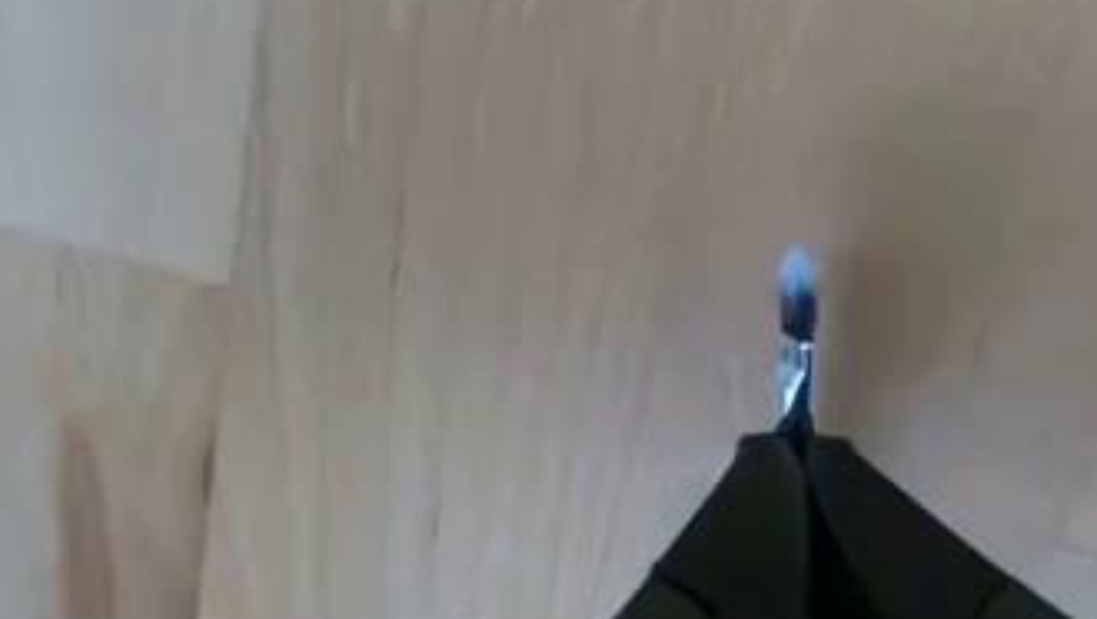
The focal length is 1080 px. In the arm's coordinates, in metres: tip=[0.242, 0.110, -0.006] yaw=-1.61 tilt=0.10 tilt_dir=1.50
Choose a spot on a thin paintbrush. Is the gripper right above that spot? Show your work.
Thin paintbrush: pixel (796, 311)
Where the gripper would land: (807, 452)
Gap right in the image ≈ -0.002 m
Gap up in the image ≈ 0.017 m
Image right, in the arm's axes = (cos(yaw), sin(yaw)) = (cos(-1.61), sin(-1.61)) = (-0.039, -0.999)
Image up, in the arm's axes = (-sin(yaw), cos(yaw)) = (0.999, -0.039)
Move = gap right × image right + gap up × image up = -0.002 × (-0.039, -0.999) + 0.017 × (0.999, -0.039) = (0.017, 0.001) m
Goal = tip + move = (0.242, 0.110) + (0.017, 0.001) = (0.259, 0.111) m
Length of the move = √(0.017² + 0.001²) = 0.017 m
Lined up (within 0.02 m)? 0.017 < 0.02, so yes
